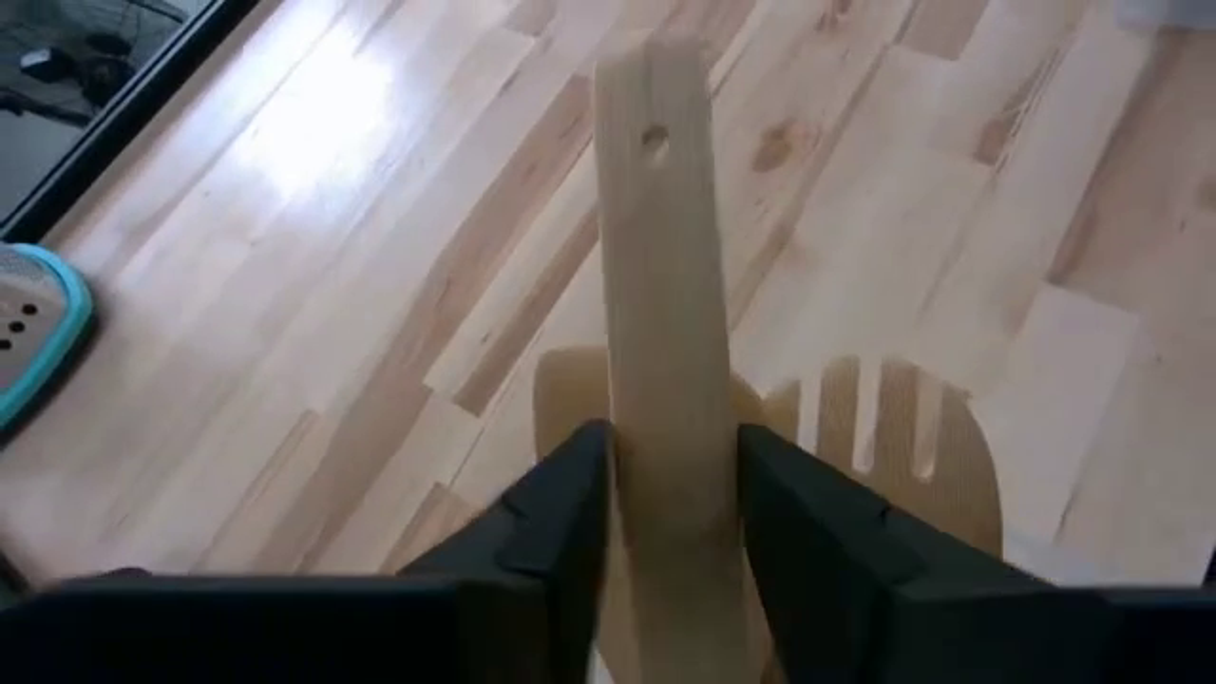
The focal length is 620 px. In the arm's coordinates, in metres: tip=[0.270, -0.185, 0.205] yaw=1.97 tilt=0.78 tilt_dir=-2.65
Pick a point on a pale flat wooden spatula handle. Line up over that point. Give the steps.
Pale flat wooden spatula handle: pixel (656, 266)
Going straight down, the gripper lands at: (668, 454)
Gap right in the picture ~ 0.000 m
Gap up in the picture ~ 0.027 m
Picture right, in the arm's axes = (cos(yaw), sin(yaw)) = (cos(1.97), sin(1.97)) = (-0.389, 0.921)
Picture up, in the arm's axes = (-sin(yaw), cos(yaw)) = (-0.921, -0.389)
Move = gap right * picture right + gap up * picture up = 0.000 * (-0.389, 0.921) + 0.027 * (-0.921, -0.389) = (-0.025, -0.011) m
New position = tip + move = (0.270, -0.185) + (-0.025, -0.011) = (0.245, -0.196) m
Distance to move = sqrt((-0.025)**2 + (-0.011)**2) = 0.027 m
Lined up already (within 0.02 m)? 0.027 >= 0.02, so no
